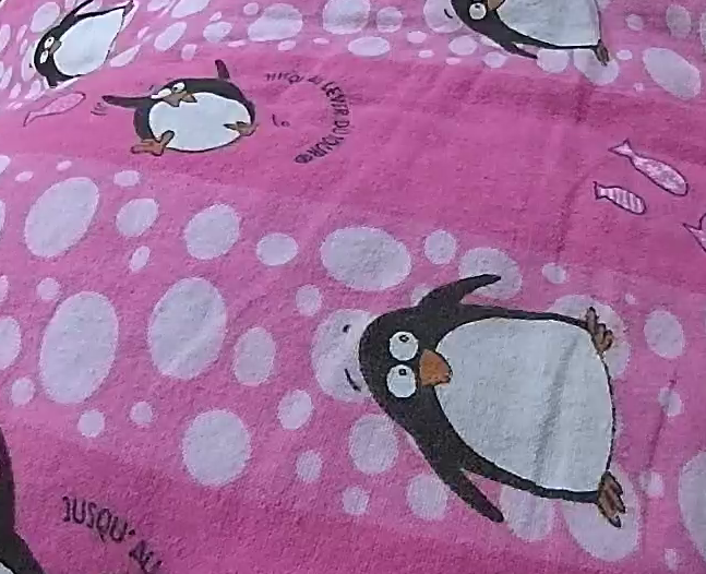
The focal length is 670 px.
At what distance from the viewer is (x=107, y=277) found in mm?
142

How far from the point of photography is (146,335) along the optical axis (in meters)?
0.133

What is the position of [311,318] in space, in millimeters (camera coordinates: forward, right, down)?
(135, -8, 6)

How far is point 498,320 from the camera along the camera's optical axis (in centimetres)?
13.5

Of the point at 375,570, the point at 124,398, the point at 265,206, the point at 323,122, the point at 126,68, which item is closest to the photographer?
the point at 375,570

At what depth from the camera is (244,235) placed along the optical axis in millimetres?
149

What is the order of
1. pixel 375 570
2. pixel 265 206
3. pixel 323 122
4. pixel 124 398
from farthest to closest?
pixel 323 122 → pixel 265 206 → pixel 124 398 → pixel 375 570

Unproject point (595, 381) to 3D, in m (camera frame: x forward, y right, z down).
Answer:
(0.125, 0.047, 0.018)

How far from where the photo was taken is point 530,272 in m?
0.144

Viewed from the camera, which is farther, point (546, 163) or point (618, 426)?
point (546, 163)

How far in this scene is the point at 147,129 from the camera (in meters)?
0.177

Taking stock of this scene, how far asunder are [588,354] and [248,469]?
0.070 m

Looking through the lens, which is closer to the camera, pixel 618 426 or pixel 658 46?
pixel 618 426

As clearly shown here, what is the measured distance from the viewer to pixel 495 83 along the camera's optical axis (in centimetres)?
19.0

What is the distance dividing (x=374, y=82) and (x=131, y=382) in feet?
0.373

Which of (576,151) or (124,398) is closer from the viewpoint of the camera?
(124,398)

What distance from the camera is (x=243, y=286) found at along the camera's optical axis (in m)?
0.140

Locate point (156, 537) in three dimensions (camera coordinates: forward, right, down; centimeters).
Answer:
(10.6, -3.5, 4.1)

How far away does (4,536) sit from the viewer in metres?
0.105

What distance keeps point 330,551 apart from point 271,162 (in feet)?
0.324

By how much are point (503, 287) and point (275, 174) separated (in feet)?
0.204

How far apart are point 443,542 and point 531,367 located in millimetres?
41
